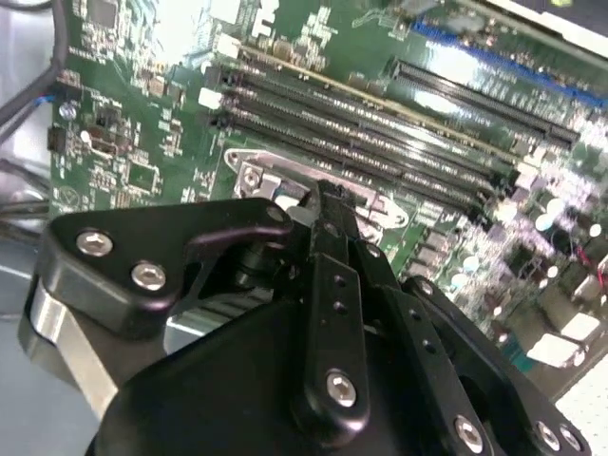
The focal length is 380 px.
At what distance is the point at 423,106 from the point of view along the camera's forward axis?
0.572 ft

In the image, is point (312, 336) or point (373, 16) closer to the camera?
point (312, 336)

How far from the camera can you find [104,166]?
20.4 centimetres

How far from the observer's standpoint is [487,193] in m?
0.185

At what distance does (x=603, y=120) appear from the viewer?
171mm

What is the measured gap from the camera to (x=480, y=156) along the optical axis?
18.2 cm

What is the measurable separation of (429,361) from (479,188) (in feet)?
0.438

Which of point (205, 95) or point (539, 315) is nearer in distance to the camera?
point (205, 95)

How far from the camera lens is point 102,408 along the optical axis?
0.207ft

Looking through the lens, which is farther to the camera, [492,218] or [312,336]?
[492,218]

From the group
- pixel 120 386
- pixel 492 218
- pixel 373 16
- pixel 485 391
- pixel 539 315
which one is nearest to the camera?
pixel 120 386

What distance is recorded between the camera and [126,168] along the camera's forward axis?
20.4 centimetres

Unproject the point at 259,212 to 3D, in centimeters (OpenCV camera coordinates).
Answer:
(-1.2, -0.4, 10.7)

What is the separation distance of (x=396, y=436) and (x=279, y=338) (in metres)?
0.028

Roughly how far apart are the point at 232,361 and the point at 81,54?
180 millimetres

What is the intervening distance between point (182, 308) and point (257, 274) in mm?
23

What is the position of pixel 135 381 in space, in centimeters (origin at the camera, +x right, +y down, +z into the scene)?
(-2.5, 2.3, 5.7)

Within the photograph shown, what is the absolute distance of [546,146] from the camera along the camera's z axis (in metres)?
0.177

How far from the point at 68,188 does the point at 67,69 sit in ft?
0.215

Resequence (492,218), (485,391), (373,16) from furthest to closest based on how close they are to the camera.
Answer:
(492,218), (373,16), (485,391)

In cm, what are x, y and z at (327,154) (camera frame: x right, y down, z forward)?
(1.2, -3.6, 18.8)

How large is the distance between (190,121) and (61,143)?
73 millimetres

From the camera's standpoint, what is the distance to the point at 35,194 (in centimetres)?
23.5
